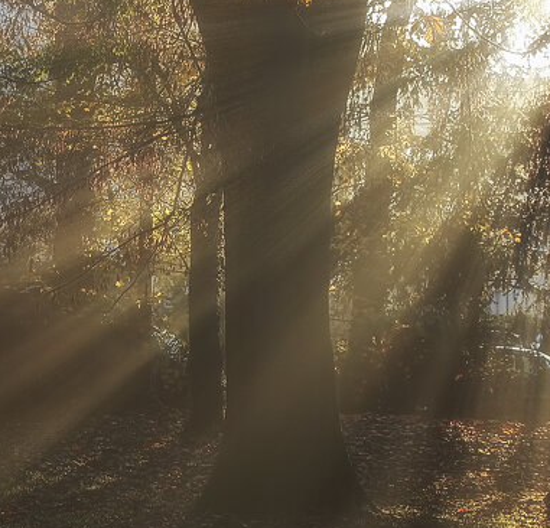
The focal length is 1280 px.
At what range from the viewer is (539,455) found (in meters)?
20.1

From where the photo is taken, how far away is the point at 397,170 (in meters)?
20.7

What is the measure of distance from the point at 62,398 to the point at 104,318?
179 centimetres

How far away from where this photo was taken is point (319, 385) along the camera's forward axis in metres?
13.1

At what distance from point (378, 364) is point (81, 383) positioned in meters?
5.83

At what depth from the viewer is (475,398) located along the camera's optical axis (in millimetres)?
25180

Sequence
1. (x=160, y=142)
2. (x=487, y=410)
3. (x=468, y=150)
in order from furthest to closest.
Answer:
1. (x=487, y=410)
2. (x=468, y=150)
3. (x=160, y=142)

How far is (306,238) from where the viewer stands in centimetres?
1300

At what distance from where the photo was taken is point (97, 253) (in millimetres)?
17124

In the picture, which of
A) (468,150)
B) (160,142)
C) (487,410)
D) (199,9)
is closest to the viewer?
(199,9)

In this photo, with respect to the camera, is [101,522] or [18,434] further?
[18,434]

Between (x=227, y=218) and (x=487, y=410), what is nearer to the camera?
(x=227, y=218)

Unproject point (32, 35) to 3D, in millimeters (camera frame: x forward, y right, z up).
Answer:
(16863, -3178, 2990)

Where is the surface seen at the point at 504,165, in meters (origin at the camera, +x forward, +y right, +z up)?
(21.20, 3.69, 1.58)

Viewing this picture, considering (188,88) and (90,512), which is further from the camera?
(188,88)

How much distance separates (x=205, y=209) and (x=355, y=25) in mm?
3732

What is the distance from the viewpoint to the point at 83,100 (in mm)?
16845

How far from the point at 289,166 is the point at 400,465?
23.1 ft

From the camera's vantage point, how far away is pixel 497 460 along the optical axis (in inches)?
762

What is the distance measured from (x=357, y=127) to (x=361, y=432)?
5.36m

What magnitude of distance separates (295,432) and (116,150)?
4.91m

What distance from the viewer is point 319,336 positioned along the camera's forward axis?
13101mm

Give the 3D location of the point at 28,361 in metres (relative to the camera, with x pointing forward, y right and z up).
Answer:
(24.57, -4.79, -1.88)
